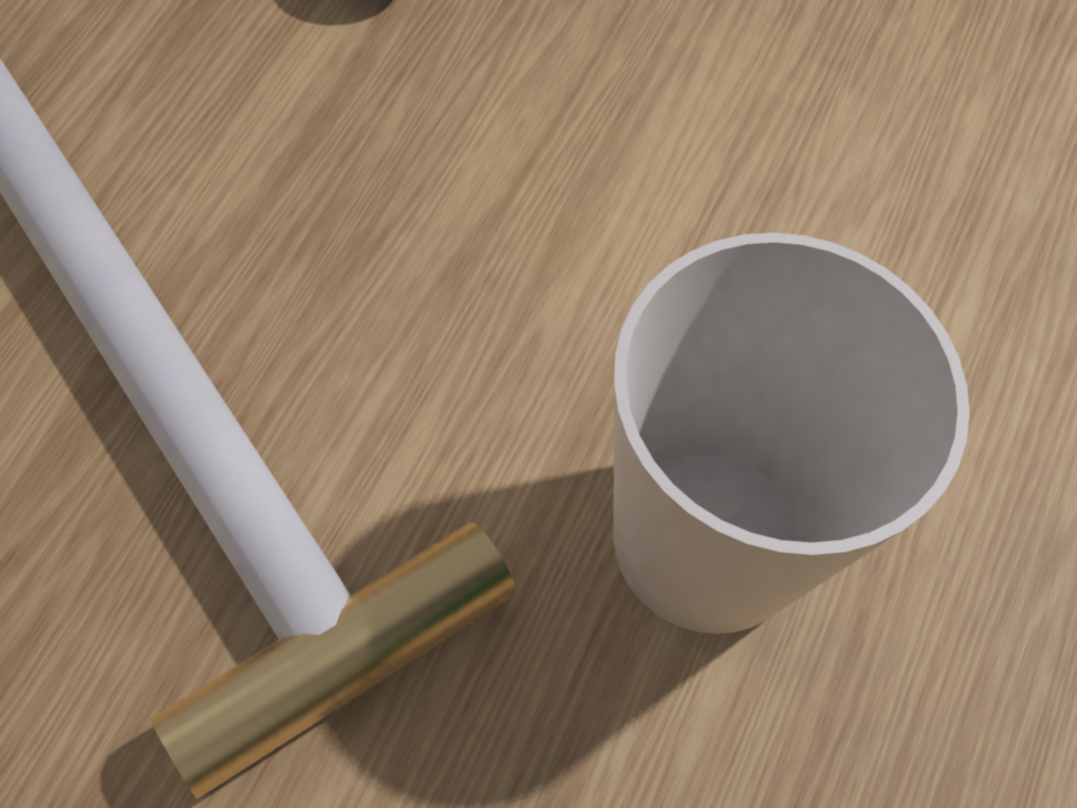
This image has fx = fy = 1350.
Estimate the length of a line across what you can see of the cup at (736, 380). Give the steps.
Actual span ≈ 8.9 cm
Opposite edges: (663, 269), (855, 561)
Span in pixels = √((855 - 663)² + (561 - 269)²) = 349 px
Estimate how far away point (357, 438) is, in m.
0.451
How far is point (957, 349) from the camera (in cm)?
48.3
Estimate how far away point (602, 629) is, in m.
0.429
